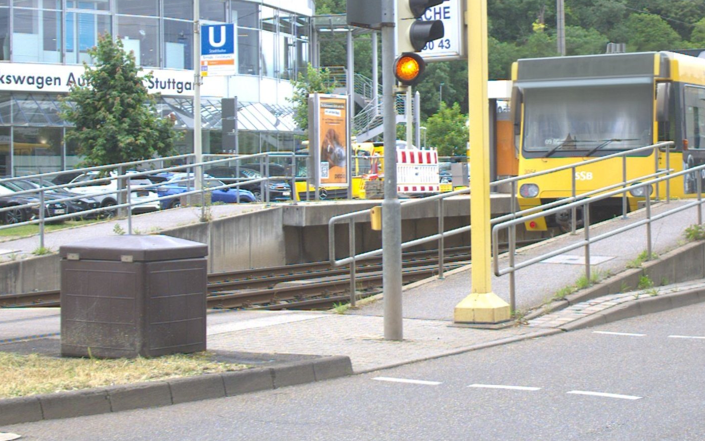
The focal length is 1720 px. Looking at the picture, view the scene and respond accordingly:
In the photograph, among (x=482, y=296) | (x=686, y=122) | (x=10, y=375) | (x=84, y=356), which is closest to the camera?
(x=10, y=375)

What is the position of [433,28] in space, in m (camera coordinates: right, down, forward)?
(0.67, -1.56, 14.08)

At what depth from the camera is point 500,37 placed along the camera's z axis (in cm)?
1566

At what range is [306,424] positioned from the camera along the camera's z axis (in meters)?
9.90

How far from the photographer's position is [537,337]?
14909 millimetres

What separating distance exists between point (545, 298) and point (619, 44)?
40.9ft

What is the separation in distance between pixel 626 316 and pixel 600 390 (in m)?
5.27

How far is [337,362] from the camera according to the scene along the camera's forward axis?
11835mm

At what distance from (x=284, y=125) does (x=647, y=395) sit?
6397 cm

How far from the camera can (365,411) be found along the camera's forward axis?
408 inches

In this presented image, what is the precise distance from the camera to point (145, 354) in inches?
466

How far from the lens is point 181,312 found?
39.2 ft

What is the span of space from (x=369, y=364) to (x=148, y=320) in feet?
5.94

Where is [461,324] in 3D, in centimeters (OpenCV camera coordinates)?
(100, 95, 1582)

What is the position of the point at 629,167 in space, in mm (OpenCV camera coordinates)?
(4570, -865, 28411)

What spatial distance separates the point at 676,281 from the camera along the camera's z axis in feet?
65.2

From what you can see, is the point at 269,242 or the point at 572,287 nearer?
the point at 572,287

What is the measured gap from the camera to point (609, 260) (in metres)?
20.1

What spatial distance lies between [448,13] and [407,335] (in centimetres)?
319

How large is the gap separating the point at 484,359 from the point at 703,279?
8125mm

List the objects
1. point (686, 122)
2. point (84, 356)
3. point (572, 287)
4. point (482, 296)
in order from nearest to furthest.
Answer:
point (84, 356)
point (482, 296)
point (572, 287)
point (686, 122)

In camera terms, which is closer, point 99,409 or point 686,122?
point 99,409

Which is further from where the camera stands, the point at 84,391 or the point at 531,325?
the point at 531,325
